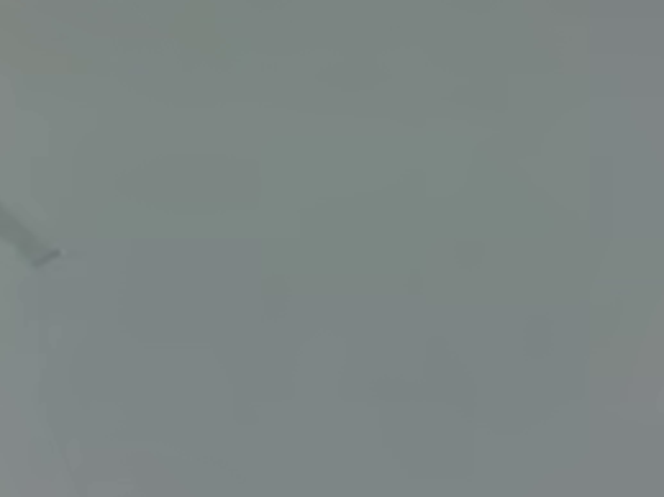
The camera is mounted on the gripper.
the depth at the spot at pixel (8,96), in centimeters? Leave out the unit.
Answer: 51.1
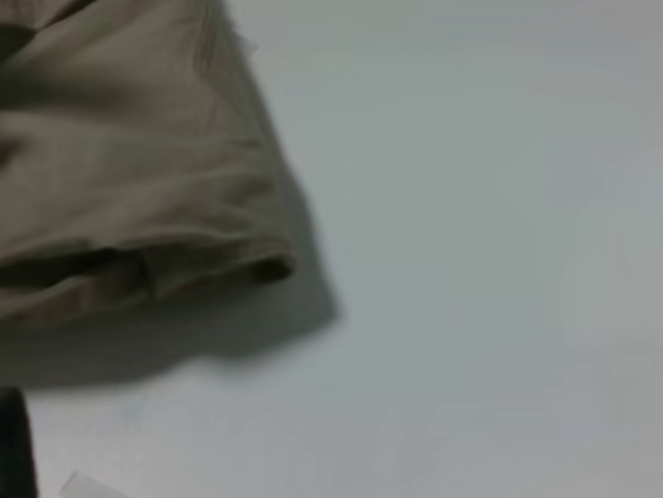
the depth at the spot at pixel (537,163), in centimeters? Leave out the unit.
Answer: 50.7
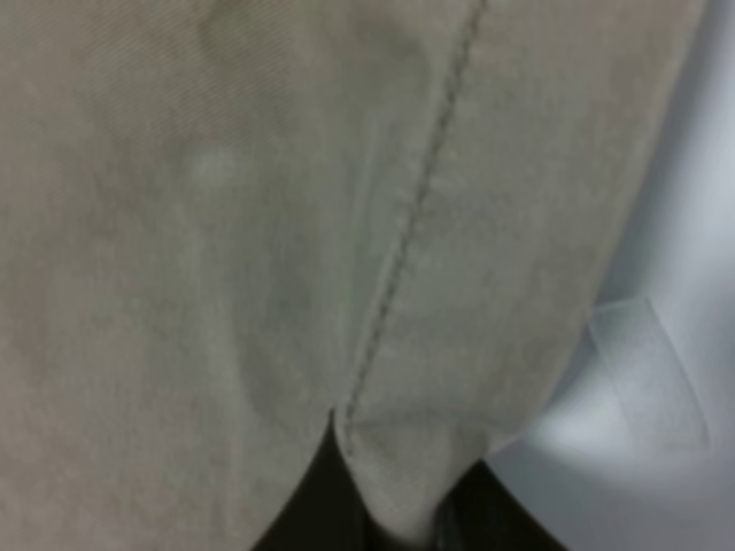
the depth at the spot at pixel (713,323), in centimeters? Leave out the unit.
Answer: 10.6
